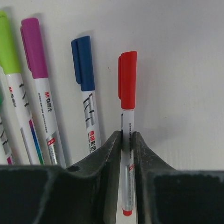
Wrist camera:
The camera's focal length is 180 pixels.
<question>Is the purple-capped pen seen at (33, 49) on the gripper's line, within 0.05 metres? Reply YES or NO.</question>
<answer>NO</answer>
<question>Along the direction of approach, how far does the lime-capped pen seen at (3, 42) lie ahead of the tips, in meters? Round it. Just the number.</question>
<answer>0.04</answer>
<question>Is the target, the blue-capped pen seen at (83, 63), left or right of where the fingers are?</question>
<answer>left</answer>
<question>Work out how far left or right the lime-capped pen seen at (3, 42) is from the claw. I need it in meters. Round it.</question>
<answer>0.09 to the left</answer>
